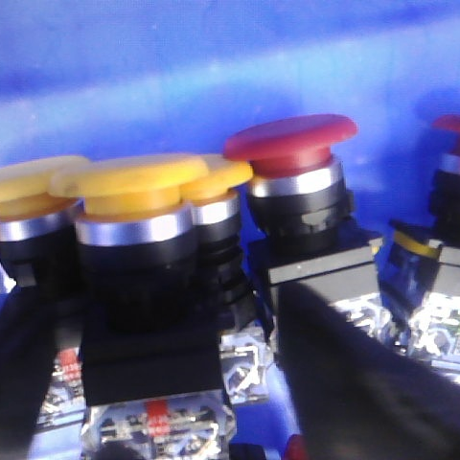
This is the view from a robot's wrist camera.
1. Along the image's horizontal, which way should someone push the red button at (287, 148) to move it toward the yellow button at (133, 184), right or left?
left
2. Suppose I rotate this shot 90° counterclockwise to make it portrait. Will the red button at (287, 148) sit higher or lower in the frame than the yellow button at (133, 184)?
higher
